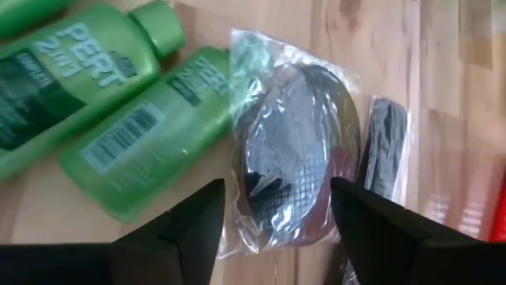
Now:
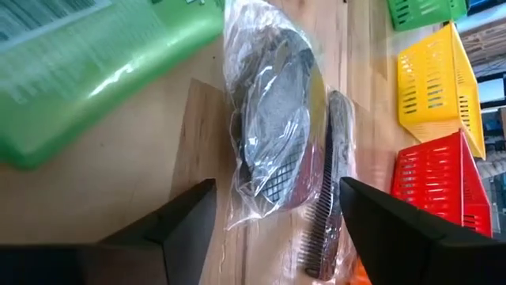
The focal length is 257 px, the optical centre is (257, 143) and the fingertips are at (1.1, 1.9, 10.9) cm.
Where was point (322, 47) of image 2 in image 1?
[381, 62]
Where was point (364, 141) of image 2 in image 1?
[448, 149]
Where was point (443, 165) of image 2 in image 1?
out of view
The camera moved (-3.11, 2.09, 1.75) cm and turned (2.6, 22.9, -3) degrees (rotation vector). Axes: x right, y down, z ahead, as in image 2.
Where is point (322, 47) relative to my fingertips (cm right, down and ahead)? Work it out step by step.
In image 1: (381, 62)
Lens distortion: small
Without the rotation = (381, 62) rotated by (-2.6, -22.9, 3) degrees = (272, 85)
Disparity in x = 272 - 322 = -50 px
Pixels from centre = 272 - 257 = 15 px
Depth = (focal length * move right - pixels from centre * move ahead) / disparity = (257 * (-3.11) - 15 * 1.75) / (-50) = (-799.27 - 26.25) / (-50) = -825.52 / (-50) = 16.5 cm
Right of the camera = (x - centre x) * depth / focal length = (322 - 257) * 16.5 / 257 = 4.2 cm
Down from the camera = (y - centre y) * depth / focal length = (47 - 143) * 16.5 / 257 = -6.2 cm
From the fingertips = (right, down, depth) - fingertips = (4.2, -6.2, 16.5) - (1.1, 1.9, 10.9) = (3.1, -8.1, 5.6) cm
Would closing now pinch that exact spot? no
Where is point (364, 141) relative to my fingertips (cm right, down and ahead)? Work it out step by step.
In image 1: (448, 149)
Lens distortion: small
Without the rotation = (448, 149) rotated by (-2.6, -22.9, 3) degrees = (319, 165)
Disparity in x = 319 - 364 = -45 px
Pixels from centre = 319 - 257 = 62 px
Depth = (focal length * move right - pixels from centre * move ahead) / disparity = (257 * (-3.11) - 62 * 1.75) / (-45) = (-799.27 - 108.5) / (-45) = -907.77 / (-45) = 20.2 cm
Right of the camera = (x - centre x) * depth / focal length = (364 - 257) * 20.2 / 257 = 8.4 cm
Down from the camera = (y - centre y) * depth / focal length = (141 - 143) * 20.2 / 257 = -0.2 cm
From the fingertips = (right, down, depth) - fingertips = (8.4, -0.2, 20.2) - (1.1, 1.9, 10.9) = (7.3, -2.1, 9.3) cm
Would closing now pinch that exact spot? no
